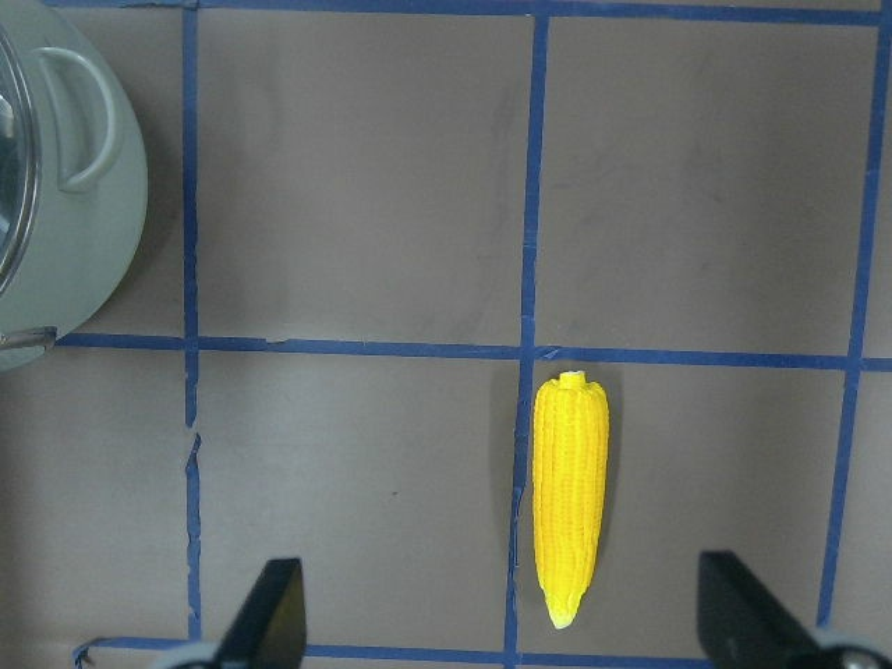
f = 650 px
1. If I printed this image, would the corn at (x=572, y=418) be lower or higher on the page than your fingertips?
higher
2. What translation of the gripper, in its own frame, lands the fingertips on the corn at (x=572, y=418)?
6.7cm right / 2.4cm down / 26.5cm forward
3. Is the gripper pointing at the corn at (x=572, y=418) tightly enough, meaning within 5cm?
no
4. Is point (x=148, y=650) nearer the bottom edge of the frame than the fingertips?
yes
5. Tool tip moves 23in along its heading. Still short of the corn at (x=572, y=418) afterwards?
no
